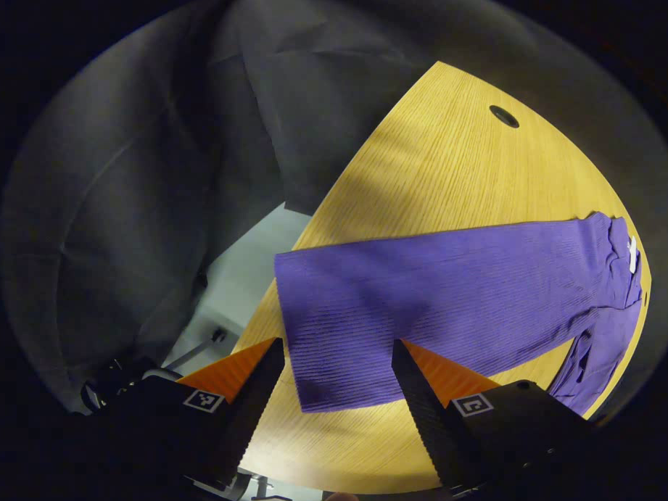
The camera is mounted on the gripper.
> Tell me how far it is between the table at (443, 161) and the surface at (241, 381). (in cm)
25.9 cm
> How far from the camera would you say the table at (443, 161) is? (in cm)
20.2 cm
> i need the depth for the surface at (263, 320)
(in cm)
15.9 cm
